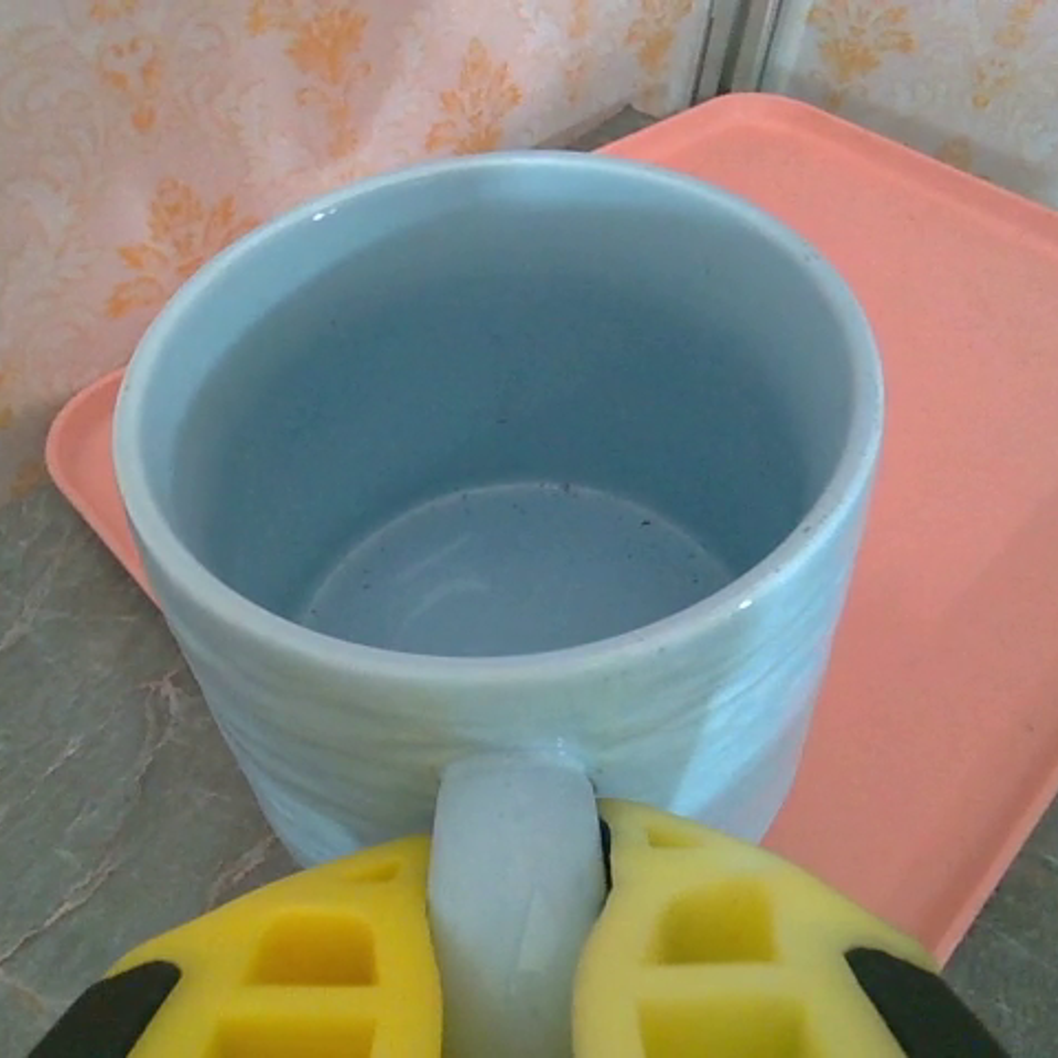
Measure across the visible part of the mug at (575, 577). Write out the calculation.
Real size ≈ 11.2 cm
Edge pixels: (290, 214), (768, 822)
Size in pixels = √((768 − 290)² + (822 − 214)²) = 773 px
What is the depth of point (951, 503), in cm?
26.7
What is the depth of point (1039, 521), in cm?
26.4
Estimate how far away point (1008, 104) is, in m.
0.423
